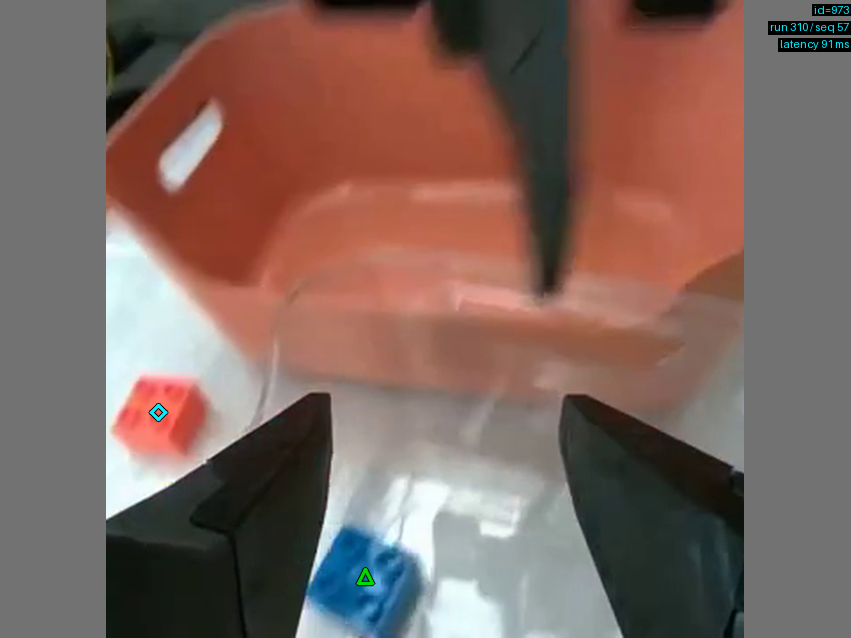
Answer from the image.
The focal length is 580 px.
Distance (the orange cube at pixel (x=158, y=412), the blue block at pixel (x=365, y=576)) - 0.130 m.
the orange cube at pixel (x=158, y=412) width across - 0.041 m.
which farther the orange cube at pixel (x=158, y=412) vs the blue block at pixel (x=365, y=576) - The orange cube.
